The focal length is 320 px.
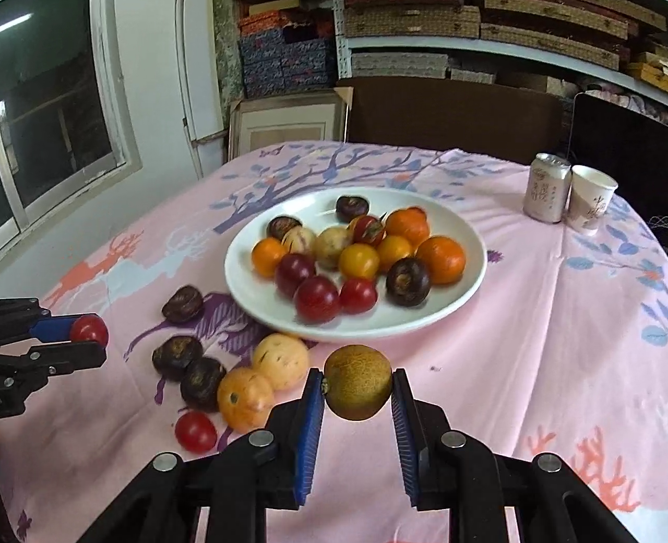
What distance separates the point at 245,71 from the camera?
144.0cm

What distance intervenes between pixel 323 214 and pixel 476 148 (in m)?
0.937

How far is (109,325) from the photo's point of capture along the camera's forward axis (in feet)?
0.975

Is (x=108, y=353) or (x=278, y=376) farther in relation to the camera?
(x=108, y=353)

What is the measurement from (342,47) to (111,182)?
111.8 centimetres

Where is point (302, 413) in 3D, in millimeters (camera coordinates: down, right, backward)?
(41, -10, -87)

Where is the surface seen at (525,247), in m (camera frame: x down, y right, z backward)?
(-0.033, 0.229, -0.339)

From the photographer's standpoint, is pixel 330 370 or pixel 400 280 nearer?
pixel 330 370

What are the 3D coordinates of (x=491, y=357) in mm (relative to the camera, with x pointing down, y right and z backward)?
(66, 122, -222)

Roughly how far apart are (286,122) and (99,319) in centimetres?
135.8

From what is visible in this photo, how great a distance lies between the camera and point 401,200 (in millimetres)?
395

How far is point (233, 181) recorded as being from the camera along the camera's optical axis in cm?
59.0

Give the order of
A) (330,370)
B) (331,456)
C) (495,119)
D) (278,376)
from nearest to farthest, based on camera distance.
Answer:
(330,370), (331,456), (278,376), (495,119)

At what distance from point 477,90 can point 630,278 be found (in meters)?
0.983

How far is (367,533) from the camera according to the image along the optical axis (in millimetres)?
132

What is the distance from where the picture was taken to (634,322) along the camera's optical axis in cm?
20.6

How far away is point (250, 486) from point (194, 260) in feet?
1.214

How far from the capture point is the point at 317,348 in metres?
0.255

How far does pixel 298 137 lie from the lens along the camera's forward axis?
52.41 inches

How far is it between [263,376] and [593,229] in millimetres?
460

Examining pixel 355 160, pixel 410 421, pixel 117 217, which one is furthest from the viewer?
pixel 117 217

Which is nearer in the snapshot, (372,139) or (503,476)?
(503,476)

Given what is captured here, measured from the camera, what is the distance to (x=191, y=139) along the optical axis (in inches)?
54.21
